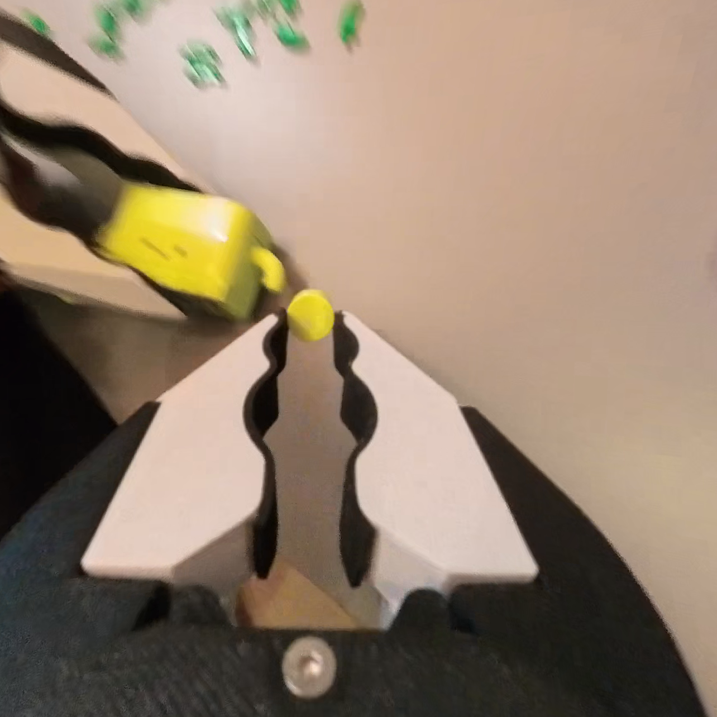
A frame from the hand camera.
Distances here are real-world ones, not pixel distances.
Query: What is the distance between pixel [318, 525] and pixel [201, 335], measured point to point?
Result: 10.9 cm
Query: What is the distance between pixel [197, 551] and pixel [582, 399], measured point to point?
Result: 16.8 cm
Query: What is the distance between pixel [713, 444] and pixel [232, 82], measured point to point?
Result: 25.8 cm
